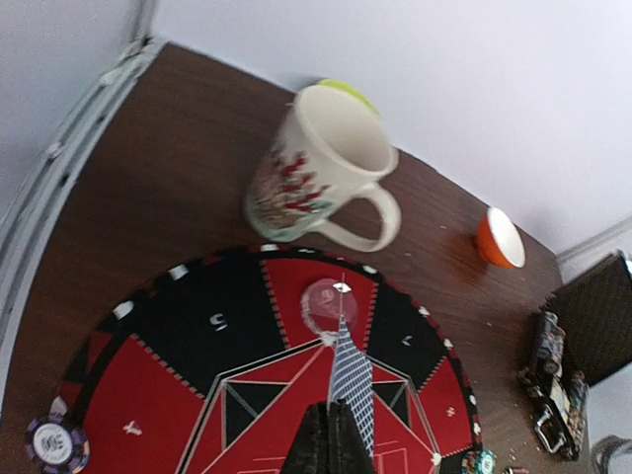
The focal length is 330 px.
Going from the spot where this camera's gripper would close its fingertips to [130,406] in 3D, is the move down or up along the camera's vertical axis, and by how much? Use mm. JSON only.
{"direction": "down", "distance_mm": 65}

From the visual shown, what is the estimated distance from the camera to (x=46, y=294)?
0.193m

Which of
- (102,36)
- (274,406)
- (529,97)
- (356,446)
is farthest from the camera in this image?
(529,97)

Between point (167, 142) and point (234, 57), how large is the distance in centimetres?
19.9

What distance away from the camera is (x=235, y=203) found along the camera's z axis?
12.82 inches

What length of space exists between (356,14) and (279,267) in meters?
0.343

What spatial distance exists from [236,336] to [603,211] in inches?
37.65

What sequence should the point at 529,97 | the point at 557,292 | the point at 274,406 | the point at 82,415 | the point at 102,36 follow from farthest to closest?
1. the point at 557,292
2. the point at 529,97
3. the point at 102,36
4. the point at 274,406
5. the point at 82,415

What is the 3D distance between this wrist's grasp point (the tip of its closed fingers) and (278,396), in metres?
0.191

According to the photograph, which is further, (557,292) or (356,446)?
(557,292)

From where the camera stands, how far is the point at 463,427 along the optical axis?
0.362 m

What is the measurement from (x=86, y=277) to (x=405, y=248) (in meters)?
0.376

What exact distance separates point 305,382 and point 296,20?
17.20 inches

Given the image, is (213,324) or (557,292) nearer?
(213,324)

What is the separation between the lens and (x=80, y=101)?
30.9cm

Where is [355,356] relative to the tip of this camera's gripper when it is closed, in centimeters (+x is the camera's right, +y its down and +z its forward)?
(0.8, -1.7, 0.9)

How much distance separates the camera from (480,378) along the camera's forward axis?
0.424 metres

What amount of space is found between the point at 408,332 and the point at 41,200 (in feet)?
1.366

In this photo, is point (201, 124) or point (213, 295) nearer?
point (213, 295)

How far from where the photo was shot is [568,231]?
0.775m

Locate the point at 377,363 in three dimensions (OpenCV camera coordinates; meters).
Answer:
(0.055, 0.124, 0.334)

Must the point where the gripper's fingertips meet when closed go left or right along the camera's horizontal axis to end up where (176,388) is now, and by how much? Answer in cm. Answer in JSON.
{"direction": "left", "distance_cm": 11.5}

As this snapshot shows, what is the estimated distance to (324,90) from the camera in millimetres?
251

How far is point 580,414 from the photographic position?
0.508 m

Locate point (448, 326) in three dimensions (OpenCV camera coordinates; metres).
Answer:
(0.169, 0.110, 0.428)

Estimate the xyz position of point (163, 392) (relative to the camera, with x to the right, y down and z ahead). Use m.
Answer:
(-0.123, 0.110, 0.215)

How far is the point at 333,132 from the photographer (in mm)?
283
